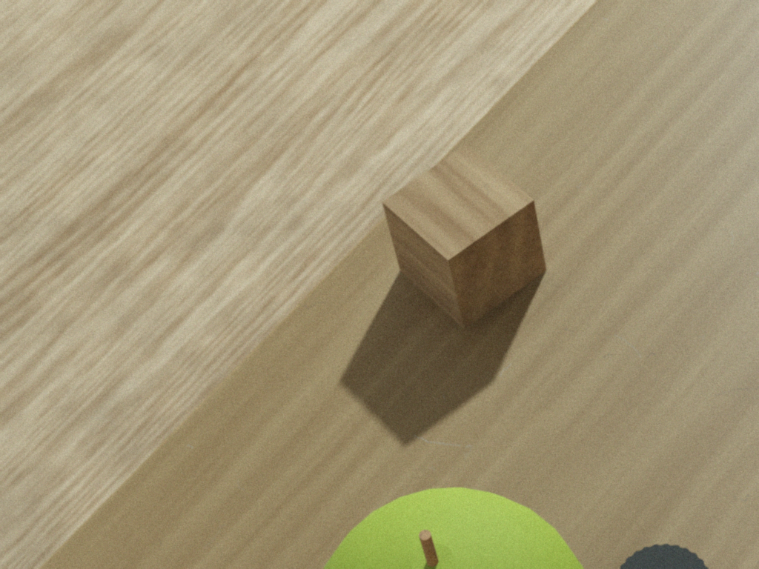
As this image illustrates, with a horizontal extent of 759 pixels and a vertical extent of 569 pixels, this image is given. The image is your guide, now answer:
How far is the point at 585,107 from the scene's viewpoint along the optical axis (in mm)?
585

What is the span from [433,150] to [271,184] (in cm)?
13.5

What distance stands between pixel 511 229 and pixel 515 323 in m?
0.026

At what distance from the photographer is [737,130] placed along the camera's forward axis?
0.569 metres

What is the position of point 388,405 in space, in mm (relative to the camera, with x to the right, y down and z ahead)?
(2, 31, 531)

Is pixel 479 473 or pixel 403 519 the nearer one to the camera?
pixel 403 519

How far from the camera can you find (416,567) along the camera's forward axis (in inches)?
16.94

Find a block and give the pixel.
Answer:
(465,235)

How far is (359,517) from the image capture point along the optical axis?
0.510 meters

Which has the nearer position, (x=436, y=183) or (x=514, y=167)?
(x=436, y=183)

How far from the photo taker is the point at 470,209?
53.0cm

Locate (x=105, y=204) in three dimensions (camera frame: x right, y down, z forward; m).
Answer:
(-0.226, -0.066, 1.726)

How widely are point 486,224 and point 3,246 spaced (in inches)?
48.69

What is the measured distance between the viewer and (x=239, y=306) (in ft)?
5.346

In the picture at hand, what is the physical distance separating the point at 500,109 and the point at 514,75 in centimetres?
115.7

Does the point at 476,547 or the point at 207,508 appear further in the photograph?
the point at 207,508

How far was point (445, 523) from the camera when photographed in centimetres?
43.7

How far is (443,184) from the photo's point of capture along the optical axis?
53.8 cm
